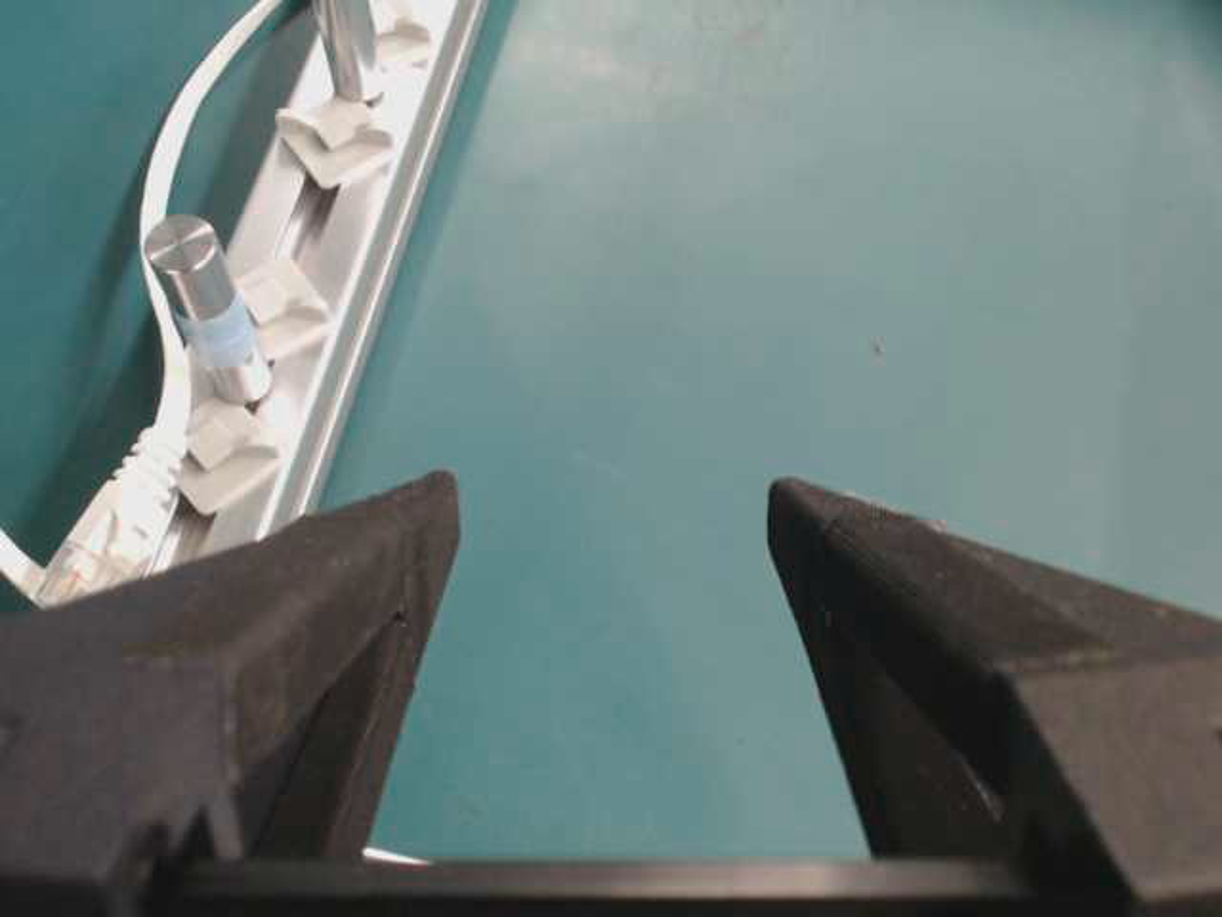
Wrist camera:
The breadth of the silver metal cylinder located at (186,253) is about 1.1 cm.
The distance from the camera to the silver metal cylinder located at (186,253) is 20.3 cm.
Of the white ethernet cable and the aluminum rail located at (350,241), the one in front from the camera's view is the white ethernet cable.
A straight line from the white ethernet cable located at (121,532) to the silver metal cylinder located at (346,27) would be 11.9 cm long.
